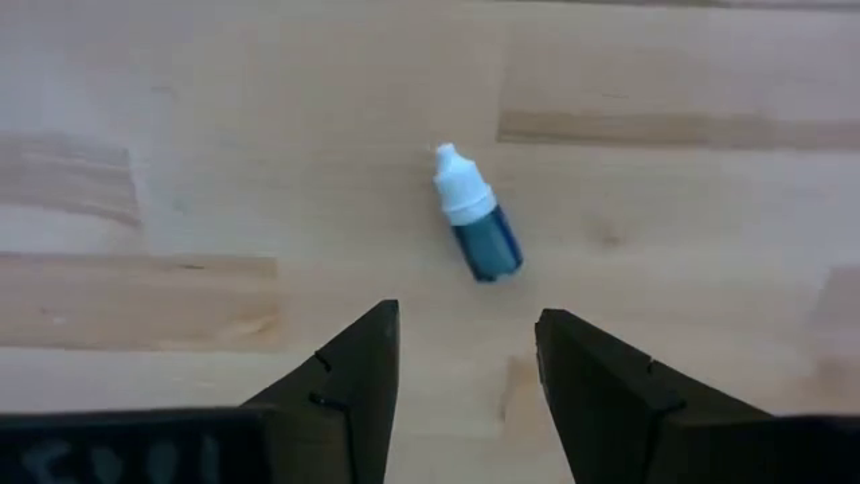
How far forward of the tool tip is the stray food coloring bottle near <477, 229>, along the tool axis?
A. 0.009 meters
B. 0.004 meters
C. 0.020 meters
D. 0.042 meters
D. 0.042 meters

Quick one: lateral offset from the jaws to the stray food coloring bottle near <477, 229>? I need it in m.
Right: 0.004 meters.

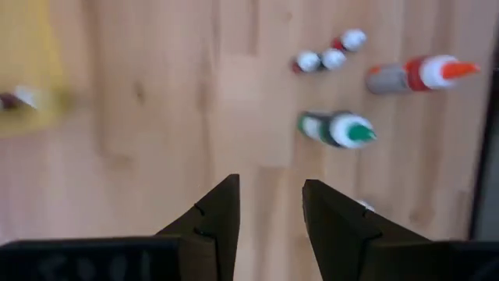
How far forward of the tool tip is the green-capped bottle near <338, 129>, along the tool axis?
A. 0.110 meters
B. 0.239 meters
A. 0.110 meters

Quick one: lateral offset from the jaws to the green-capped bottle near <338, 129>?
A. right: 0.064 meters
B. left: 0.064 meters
A. right: 0.064 meters

